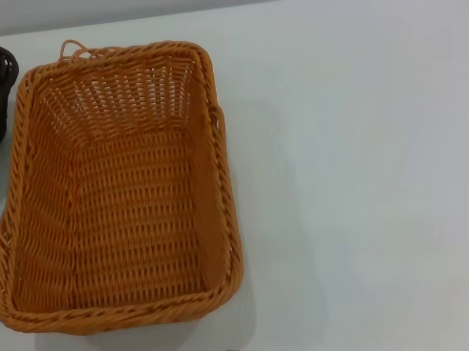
The brown basket is approximately 0.194 meters in width.
From the viewpoint of this photo, the brown basket is 0.588 meters away.
